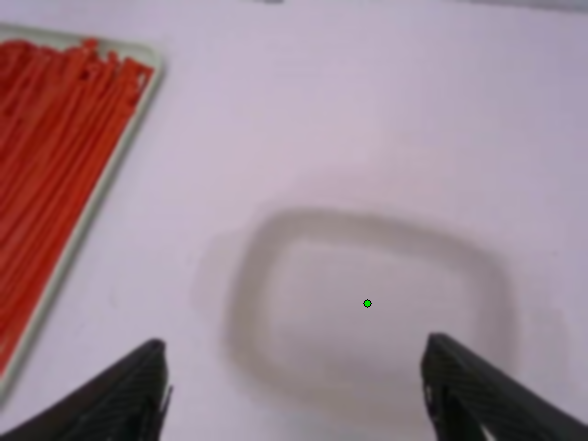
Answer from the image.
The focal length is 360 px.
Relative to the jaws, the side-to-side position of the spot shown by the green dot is 54 millimeters right.
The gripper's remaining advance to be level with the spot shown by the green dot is 149 millimeters.
